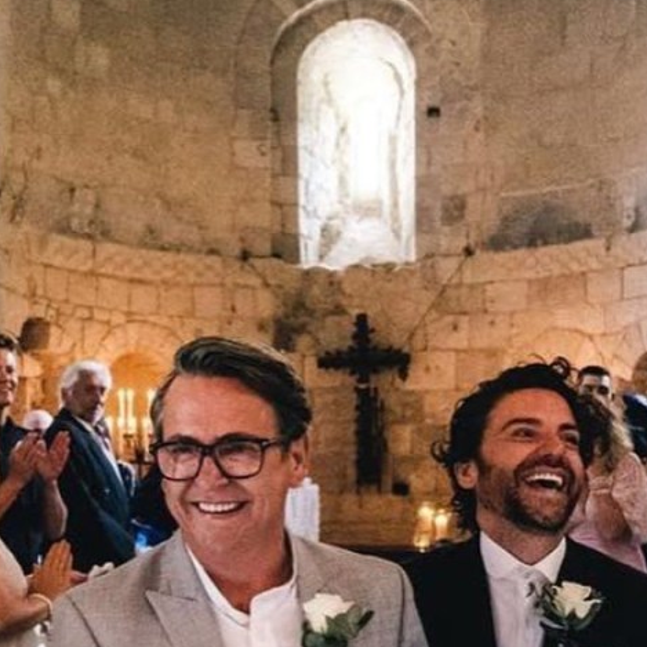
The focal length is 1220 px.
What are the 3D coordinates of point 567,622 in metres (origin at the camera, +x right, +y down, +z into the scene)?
(0.37, 0.45, 1.83)

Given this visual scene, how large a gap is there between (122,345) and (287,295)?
67.2 inches

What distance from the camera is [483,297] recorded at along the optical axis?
435 inches

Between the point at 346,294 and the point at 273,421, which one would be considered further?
the point at 346,294

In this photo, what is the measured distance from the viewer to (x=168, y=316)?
35.5 feet

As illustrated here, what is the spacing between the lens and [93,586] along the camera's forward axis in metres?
1.51

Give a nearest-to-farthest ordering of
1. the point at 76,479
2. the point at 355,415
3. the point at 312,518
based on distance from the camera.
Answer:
the point at 76,479
the point at 312,518
the point at 355,415

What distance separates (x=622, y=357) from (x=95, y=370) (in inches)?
236

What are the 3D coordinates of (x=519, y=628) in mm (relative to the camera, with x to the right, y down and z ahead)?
(328, 508, 2003)

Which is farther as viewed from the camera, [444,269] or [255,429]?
[444,269]

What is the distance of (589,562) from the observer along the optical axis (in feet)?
6.71

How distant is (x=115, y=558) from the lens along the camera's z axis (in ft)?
16.1

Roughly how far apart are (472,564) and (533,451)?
22cm

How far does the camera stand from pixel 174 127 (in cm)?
1120

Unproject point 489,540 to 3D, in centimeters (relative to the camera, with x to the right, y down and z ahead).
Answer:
(29, 37, 208)

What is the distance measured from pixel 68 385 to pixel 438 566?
131 inches

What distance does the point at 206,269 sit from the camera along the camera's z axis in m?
11.1

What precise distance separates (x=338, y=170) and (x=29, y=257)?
144 inches

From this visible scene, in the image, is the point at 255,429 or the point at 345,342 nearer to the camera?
the point at 255,429

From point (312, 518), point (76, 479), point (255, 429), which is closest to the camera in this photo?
point (255, 429)

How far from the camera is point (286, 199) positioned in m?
11.6

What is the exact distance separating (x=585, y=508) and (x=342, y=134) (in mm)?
8628

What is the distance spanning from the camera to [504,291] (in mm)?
10959
